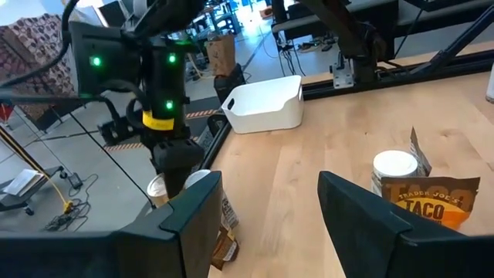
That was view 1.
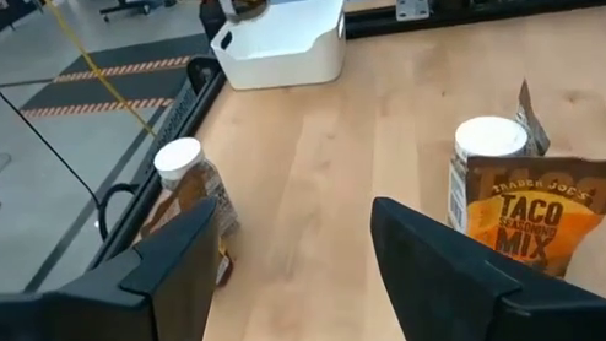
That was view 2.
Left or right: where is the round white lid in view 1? Right
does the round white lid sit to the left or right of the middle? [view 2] Left
